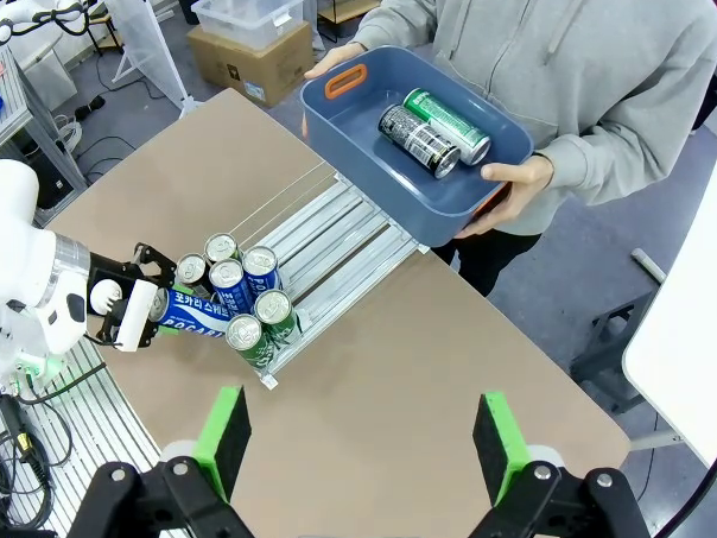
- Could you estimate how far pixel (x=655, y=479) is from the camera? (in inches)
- 52.0 in
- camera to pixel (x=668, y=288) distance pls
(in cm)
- 73.8 cm
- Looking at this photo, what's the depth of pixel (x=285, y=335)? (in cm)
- 62.8 cm
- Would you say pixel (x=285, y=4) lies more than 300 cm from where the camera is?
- No
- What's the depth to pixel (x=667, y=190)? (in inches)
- 76.9 in
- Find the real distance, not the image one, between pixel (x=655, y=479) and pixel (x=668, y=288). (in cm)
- 118.0 cm
